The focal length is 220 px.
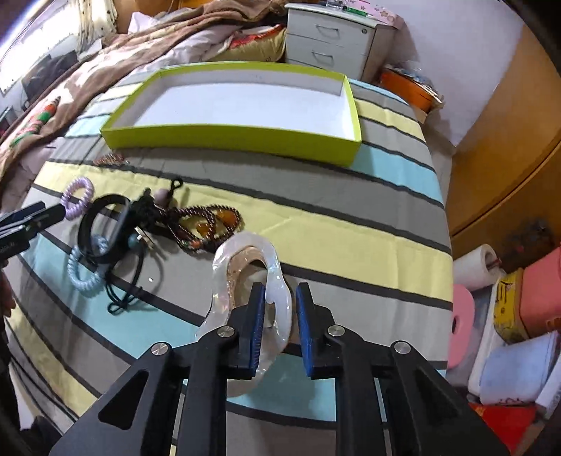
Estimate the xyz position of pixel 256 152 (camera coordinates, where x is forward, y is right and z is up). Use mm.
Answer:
(194, -23, 70)

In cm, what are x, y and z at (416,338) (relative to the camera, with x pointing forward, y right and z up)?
(12.6, 10.5, -8.3)

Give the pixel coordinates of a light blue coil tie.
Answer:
(80,270)

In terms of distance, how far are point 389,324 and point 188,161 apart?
218 mm

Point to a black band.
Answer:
(102, 228)

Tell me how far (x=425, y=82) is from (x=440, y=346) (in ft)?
4.178

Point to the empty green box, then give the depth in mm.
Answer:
(223,134), 177 mm

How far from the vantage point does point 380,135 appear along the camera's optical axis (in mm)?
222

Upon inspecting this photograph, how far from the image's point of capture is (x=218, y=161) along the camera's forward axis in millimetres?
187

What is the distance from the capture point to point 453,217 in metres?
0.651

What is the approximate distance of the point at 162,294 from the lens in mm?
133

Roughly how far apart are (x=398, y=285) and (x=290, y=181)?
12.2 cm

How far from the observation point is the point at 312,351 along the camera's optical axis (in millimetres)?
67

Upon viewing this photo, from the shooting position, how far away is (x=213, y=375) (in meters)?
0.052

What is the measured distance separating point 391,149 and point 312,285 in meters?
0.180

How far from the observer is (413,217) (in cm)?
17.4

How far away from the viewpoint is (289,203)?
0.171 meters

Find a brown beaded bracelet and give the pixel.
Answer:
(209, 224)

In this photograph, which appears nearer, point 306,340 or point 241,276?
point 306,340

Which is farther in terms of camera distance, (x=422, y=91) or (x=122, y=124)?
(x=422, y=91)

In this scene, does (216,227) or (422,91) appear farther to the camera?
(422,91)
